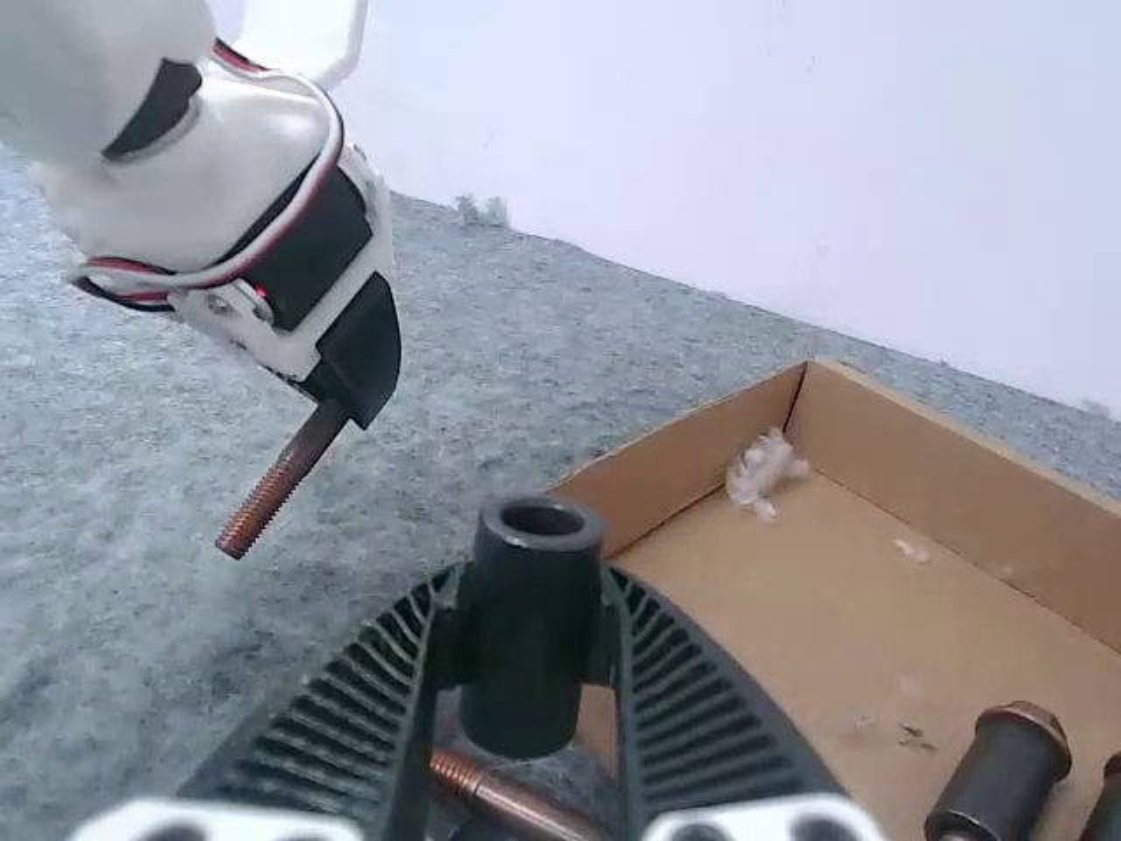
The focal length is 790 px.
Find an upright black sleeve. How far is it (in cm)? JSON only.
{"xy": [524, 656], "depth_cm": 11.1}
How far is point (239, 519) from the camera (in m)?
0.197
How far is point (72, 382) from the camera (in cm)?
28.6
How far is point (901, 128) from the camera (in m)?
0.382
